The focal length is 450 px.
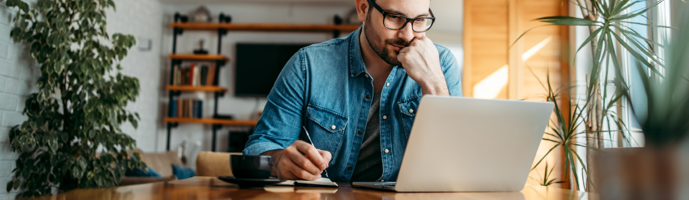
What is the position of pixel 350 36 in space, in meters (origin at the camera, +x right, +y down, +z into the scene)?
(0.02, -0.20, 1.43)

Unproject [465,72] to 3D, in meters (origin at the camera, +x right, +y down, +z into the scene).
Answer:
(1.09, -0.24, 4.02)

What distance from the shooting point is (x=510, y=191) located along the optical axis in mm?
820

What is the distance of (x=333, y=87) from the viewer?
1281 millimetres

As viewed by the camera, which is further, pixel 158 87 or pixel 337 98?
pixel 158 87

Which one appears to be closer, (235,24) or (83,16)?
(83,16)

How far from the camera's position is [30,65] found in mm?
2910

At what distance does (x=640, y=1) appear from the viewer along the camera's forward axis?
3.63 feet

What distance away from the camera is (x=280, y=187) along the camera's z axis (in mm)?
786

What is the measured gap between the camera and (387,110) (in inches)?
50.0

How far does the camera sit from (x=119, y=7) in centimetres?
430

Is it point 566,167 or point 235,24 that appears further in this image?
point 235,24

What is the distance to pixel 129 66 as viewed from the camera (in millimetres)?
4547

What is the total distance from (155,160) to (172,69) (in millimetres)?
1714

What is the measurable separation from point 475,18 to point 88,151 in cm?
331

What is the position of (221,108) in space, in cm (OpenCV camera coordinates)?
(-148, 10, 536)

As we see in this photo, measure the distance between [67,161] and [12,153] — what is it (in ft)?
1.28

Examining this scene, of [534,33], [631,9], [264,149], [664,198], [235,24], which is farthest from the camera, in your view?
[235,24]

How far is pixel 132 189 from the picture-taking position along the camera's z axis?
70 cm

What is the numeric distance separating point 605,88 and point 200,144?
466cm

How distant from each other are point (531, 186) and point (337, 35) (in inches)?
172

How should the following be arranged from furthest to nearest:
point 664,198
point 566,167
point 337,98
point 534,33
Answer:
1. point 534,33
2. point 566,167
3. point 337,98
4. point 664,198

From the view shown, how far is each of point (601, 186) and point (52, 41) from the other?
3.07m
